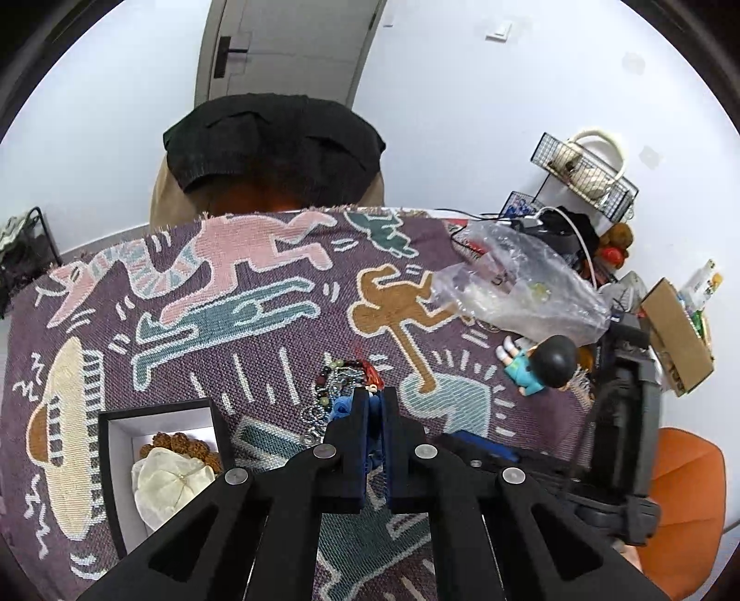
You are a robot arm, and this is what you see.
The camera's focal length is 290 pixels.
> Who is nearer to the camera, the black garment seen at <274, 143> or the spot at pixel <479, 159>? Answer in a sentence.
In the comparison between the black garment seen at <274, 143> and the spot at pixel <479, 159>, the closer to the camera is the black garment seen at <274, 143>.
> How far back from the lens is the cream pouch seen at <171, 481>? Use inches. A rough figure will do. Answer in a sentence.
The cream pouch seen at <171, 481> appears at a camera distance of 6 in.
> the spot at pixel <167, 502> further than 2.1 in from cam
Yes.
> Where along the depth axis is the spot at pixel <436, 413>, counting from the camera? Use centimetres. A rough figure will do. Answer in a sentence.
The distance from the camera to the spot at pixel <436, 413> is 28 cm.
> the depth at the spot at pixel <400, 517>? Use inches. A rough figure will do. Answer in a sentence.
In camera coordinates, the spot at pixel <400, 517> has a depth of 8 in.
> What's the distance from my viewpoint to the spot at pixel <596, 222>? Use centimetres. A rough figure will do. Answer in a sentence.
The z-distance from the camera to the spot at pixel <596, 222> is 55 cm.
